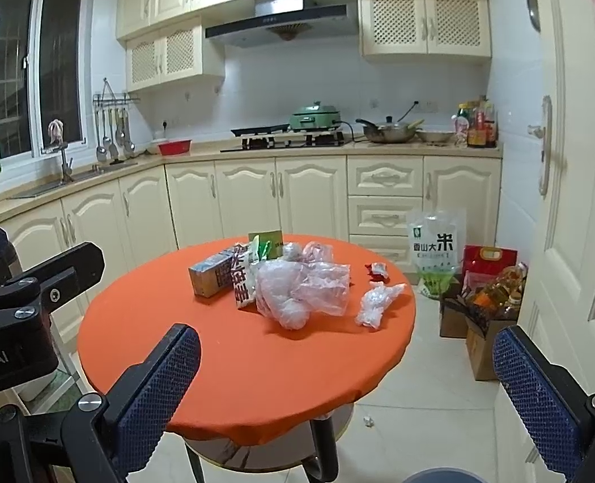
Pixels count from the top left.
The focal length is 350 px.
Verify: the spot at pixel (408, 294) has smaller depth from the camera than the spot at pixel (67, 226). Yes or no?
yes

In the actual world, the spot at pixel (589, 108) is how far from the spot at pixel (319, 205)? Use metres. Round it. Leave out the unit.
1.6

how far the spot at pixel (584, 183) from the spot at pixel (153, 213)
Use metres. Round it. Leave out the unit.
2.3

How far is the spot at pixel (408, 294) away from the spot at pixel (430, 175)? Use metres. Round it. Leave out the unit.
1.4

